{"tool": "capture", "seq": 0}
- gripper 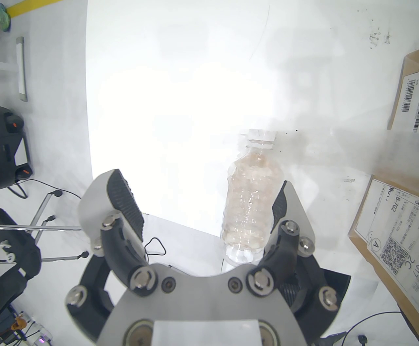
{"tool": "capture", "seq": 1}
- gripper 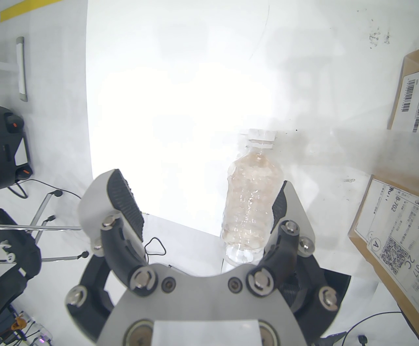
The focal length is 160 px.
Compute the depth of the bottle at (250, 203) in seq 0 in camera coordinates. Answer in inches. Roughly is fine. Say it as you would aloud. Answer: eight inches
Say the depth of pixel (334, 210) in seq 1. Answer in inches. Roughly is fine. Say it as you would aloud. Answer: eight inches
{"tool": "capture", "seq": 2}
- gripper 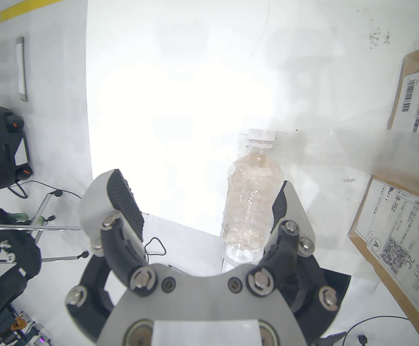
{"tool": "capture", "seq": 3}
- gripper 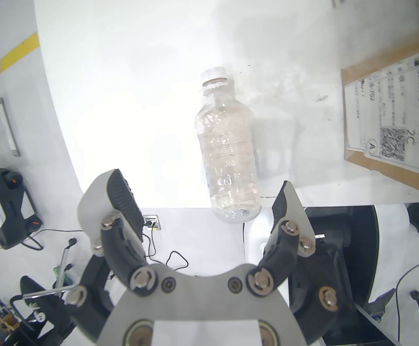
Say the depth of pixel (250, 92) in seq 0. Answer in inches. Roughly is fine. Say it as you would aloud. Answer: eight inches
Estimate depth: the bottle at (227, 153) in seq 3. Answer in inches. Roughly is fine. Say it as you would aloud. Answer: seven inches
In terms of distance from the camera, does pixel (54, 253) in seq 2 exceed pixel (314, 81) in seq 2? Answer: yes
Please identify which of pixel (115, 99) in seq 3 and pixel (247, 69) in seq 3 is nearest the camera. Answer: pixel (247, 69) in seq 3
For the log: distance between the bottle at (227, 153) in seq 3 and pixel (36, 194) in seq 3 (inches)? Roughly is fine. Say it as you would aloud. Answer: seventy-six inches
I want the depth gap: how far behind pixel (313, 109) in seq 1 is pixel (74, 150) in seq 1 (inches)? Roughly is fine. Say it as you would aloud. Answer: thirty-eight inches
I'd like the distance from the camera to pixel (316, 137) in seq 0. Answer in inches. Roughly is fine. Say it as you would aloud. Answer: eight inches
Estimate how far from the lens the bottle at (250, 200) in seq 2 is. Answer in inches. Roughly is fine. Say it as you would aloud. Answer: seven inches
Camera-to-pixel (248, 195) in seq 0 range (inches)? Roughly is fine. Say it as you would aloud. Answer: eight inches
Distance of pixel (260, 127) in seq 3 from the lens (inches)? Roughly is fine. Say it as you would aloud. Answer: eight inches
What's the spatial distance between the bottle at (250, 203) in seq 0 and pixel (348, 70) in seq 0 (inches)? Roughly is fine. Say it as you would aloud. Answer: seven inches
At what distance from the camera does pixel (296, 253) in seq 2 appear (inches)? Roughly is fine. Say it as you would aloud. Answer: three inches
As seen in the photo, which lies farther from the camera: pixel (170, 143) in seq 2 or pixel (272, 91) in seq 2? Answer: pixel (170, 143) in seq 2
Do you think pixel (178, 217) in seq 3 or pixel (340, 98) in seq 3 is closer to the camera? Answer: pixel (340, 98) in seq 3
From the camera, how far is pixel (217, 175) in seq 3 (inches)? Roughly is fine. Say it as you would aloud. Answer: seven inches
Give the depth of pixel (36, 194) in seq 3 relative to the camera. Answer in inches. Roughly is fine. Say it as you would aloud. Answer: fifty-one inches
